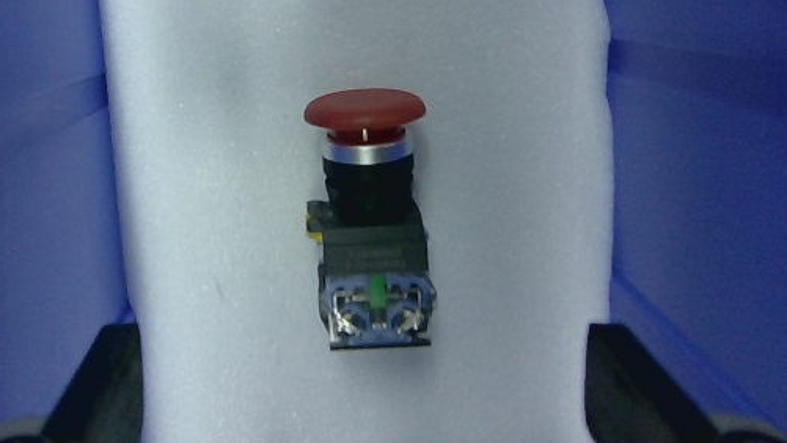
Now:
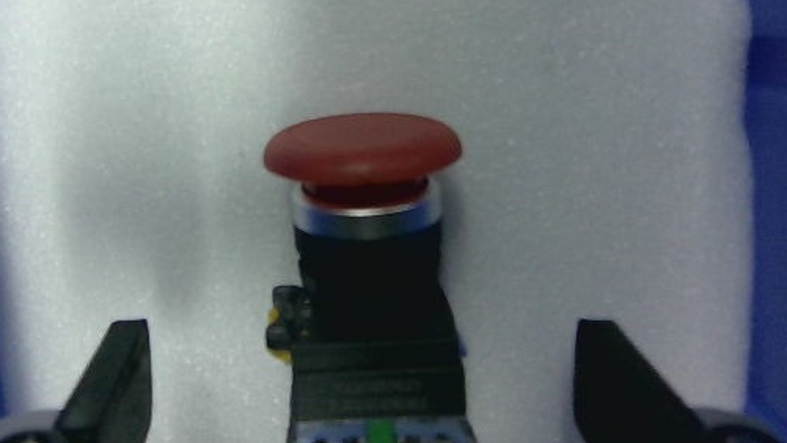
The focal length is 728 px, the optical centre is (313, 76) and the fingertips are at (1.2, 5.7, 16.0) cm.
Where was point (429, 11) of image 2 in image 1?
[406, 24]
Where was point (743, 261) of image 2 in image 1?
[607, 184]
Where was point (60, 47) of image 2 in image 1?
[167, 47]
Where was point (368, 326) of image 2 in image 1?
[369, 218]
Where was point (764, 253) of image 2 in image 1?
[619, 178]
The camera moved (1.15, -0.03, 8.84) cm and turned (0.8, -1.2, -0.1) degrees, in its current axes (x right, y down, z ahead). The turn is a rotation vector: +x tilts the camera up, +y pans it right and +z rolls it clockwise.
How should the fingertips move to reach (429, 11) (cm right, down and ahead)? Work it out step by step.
Same point in image 1: (406, 24)
Lens distortion: small
Corrected for the turn = (406, 24) rotated by (-0.8, 1.2, 0.1) degrees = (422, 34)
Parallax in y = 34 - 11 = 23 px
Pixels from centre = 34 - 76 = -42 px
Depth = (focal length * move down - pixels from centre * move ahead) / parallax = (728 * (-0.03) - (-42) * 8.84) / 23 = (-21.84 - (-371.28)) / 23 = 349.44 / 23 = 15.2 cm
Right of the camera = (x - centre x) * depth / focal length = (429 - 313) * 15.2 / 728 = 2.4 cm
Down from the camera = (y - centre y) * depth / focal length = (11 - 76) * 15.2 / 728 = -1.4 cm
Offset = (right, down, depth) - fingertips = (2.4, -1.4, 15.2) - (1.2, 5.7, 16.0) = (1.2, -7.1, -0.8) cm
Is that point where the fingertips would close? no
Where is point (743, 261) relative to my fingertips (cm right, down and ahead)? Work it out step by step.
Same point in image 1: (607, 184)
Lens distortion: small
Corrected for the turn = (607, 184) rotated by (-0.8, 1.2, 0.1) degrees = (625, 196)
Parallax in x = 625 - 743 = -118 px
Pixels from centre = 625 - 313 = 312 px
Depth = (focal length * move right - pixels from centre * move ahead) / parallax = (728 * 1.15 - 312 * 8.84) / (-118) = (837.2 - 2758.08) / (-118) = -1920.88 / (-118) = 16.3 cm
Right of the camera = (x - centre x) * depth / focal length = (743 - 313) * 16.3 / 728 = 9.6 cm
Down from the camera = (y - centre y) * depth / focal length = (261 - 76) * 16.3 / 728 = 4.1 cm
Offset = (right, down, depth) - fingertips = (9.6, 4.1, 16.3) - (1.2, 5.7, 16.0) = (8.4, -1.6, 0.3) cm
Is that point where the fingertips would close? no
